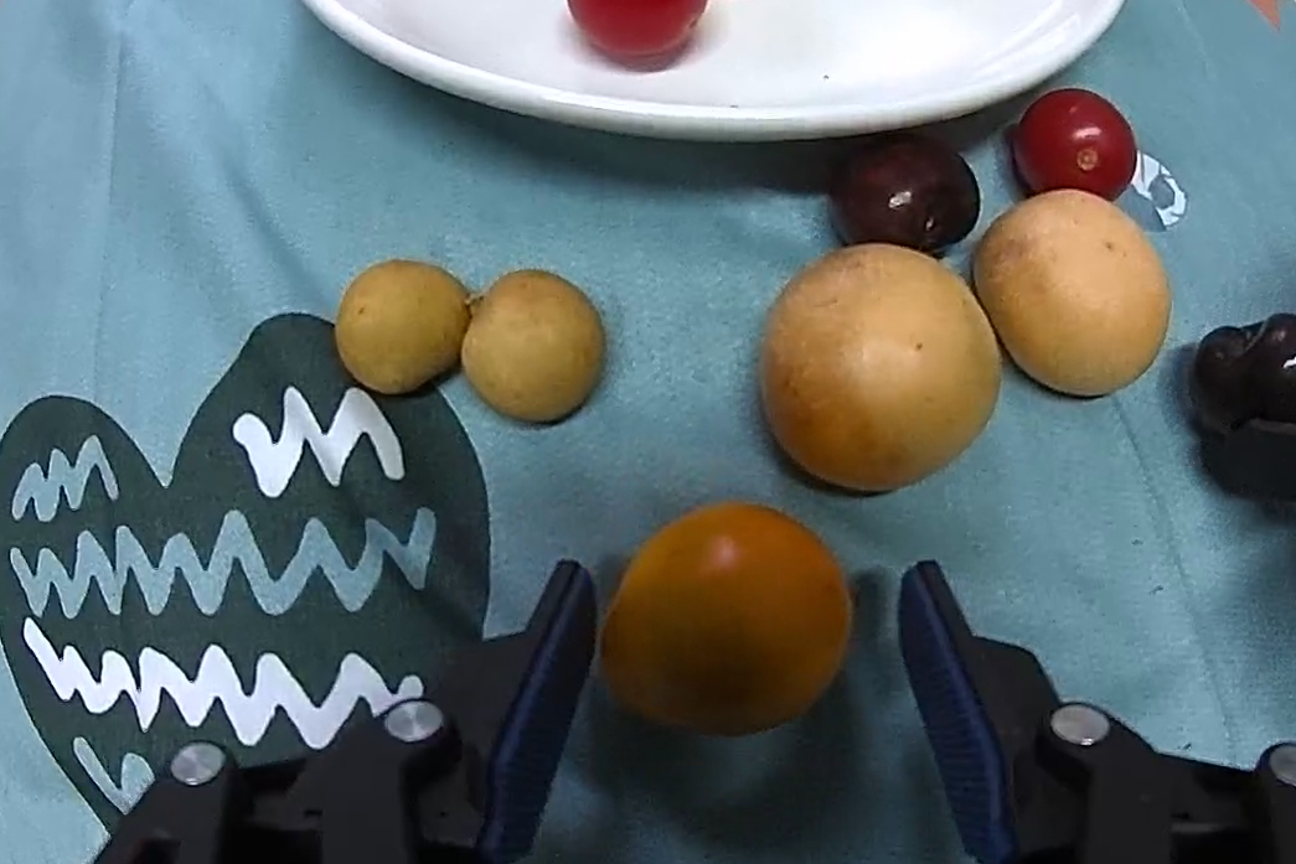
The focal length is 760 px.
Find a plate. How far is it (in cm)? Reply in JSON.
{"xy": [868, 27], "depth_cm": 18.0}
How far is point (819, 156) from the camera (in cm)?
16.9
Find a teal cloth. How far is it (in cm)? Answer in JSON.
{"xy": [122, 114], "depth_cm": 15.1}
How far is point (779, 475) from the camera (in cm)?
14.6
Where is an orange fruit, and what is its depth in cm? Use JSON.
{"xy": [724, 612], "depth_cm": 10.7}
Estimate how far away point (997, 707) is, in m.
0.080
